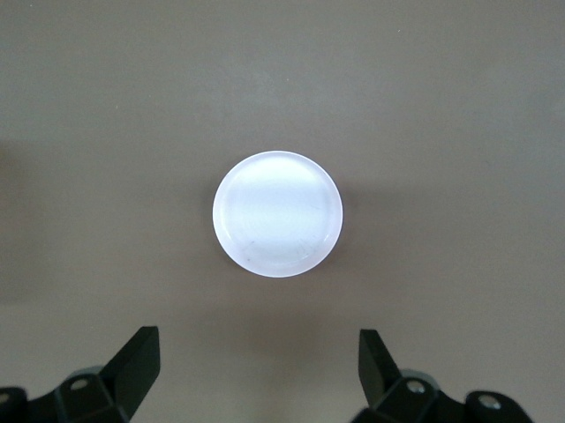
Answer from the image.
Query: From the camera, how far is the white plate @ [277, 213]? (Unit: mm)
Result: 501
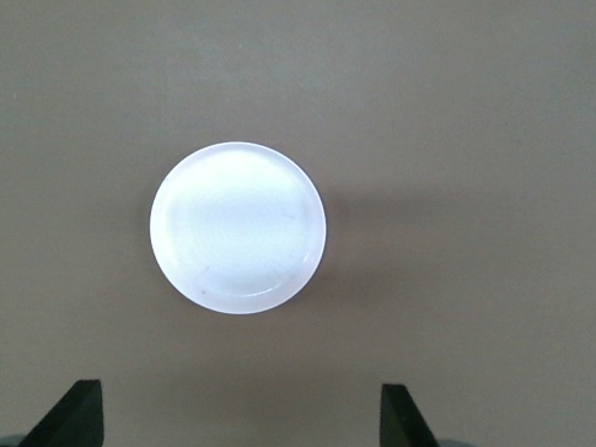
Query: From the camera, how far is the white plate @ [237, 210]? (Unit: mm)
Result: 513
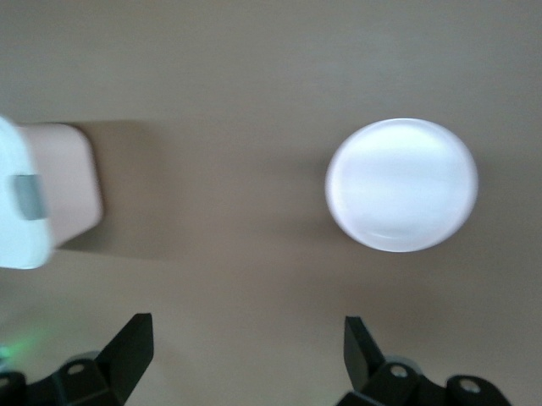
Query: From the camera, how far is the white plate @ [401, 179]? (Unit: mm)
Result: 450
